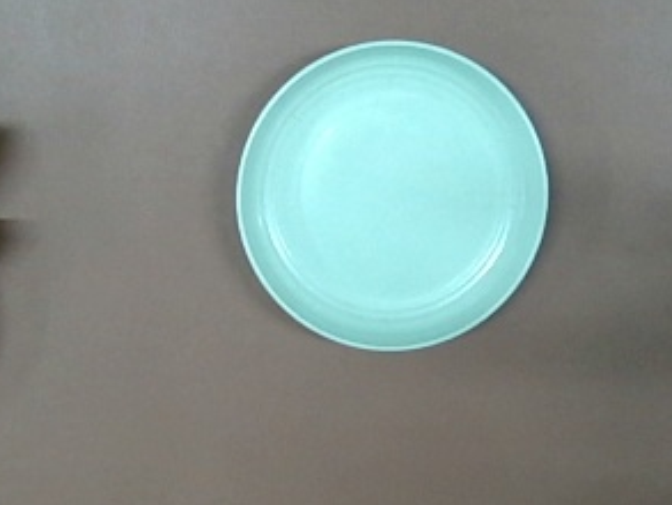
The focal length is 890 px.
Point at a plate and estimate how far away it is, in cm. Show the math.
Position in the image: (393, 177)
Opposite edges: (237, 196), (549, 196)
Apparent size = 549 - 237 = 312 px
True size ≈ 19.9 cm
Depth = focal length × true size / apparent size = 890 × 19.9 / 312 = 56.8 cm
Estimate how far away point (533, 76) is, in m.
0.571
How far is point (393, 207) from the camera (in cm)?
58.6
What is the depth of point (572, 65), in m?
0.569
